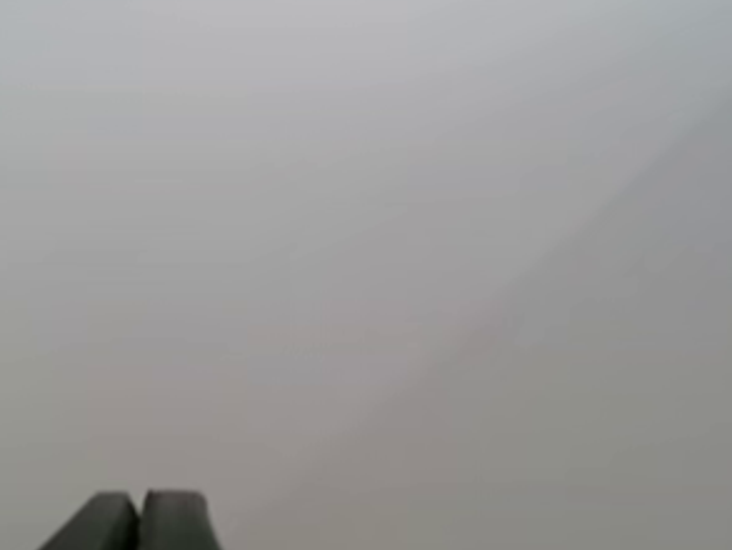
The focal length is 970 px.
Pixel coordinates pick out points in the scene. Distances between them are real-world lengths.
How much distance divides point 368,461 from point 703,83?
0.912 feet

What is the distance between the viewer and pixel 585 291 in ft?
1.81

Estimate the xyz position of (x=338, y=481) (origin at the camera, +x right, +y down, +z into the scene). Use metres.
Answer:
(-0.016, 0.115, 0.545)

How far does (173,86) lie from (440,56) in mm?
147

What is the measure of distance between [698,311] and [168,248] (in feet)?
0.97

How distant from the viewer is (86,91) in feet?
1.70

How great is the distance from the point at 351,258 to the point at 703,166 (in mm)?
200

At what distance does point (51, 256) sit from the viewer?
0.52 metres

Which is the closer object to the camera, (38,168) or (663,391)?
(38,168)

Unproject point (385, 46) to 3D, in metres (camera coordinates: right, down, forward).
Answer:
(0.010, -0.125, 0.534)

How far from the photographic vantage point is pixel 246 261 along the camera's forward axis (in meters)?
0.53

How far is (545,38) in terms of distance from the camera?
54.3 cm

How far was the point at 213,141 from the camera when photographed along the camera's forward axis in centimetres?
52.7

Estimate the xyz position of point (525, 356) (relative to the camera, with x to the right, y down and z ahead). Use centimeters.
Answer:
(8.7, 4.5, 55.2)

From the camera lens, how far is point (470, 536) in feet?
1.82

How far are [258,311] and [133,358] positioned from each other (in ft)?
0.24

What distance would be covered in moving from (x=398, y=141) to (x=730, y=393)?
23.2 centimetres

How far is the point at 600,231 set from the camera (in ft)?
1.81

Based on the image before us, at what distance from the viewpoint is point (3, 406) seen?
524mm
